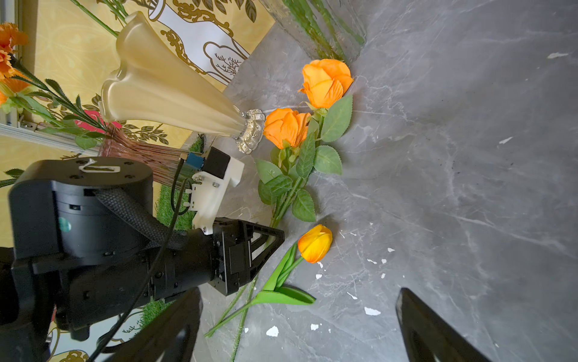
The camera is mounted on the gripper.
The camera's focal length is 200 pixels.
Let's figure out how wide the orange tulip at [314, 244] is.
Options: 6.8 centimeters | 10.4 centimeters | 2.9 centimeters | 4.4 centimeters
4.4 centimeters
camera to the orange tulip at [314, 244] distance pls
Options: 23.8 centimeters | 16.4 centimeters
23.8 centimeters
